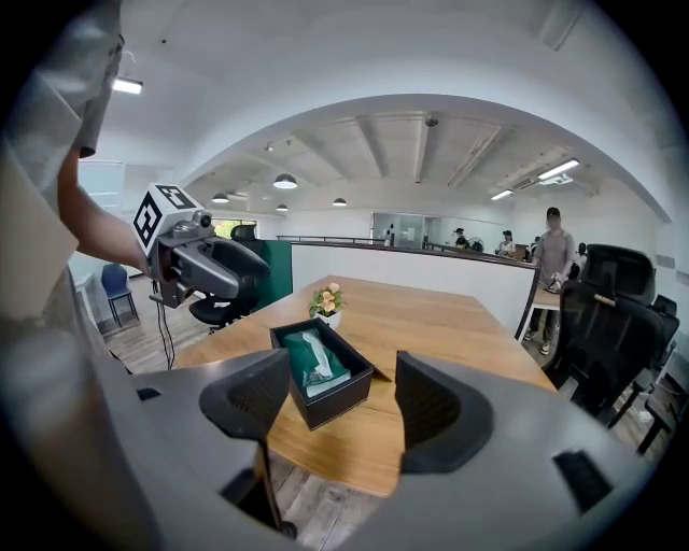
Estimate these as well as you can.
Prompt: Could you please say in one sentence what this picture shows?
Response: A gripper is held over a wooden table with an open black box and a small potted flower on it, in an office-like room with people in the background.

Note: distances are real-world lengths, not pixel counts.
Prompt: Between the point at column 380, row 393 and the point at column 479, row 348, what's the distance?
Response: 38 cm.

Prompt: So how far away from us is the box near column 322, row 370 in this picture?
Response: 24 cm.

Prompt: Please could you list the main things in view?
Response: Gripper jaws, wooden table, black box, green package, potted flowers, second gripper, office chairs, people

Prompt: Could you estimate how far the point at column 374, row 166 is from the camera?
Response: 462 cm.

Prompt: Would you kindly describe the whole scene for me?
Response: The view looks out between two dark gripper jaws toward a wooden table that holds a black box with a green package inside and a pot of flowers. On the left, an arm is next to another gripper device carrying a black-and-white marker. Behind the table are a low white partition, black office chairs and several people in a bright room with ceiling lights.

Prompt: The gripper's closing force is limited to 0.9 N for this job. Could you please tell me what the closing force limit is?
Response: 0.9 N

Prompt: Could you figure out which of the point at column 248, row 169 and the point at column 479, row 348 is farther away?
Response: The point at column 248, row 169.

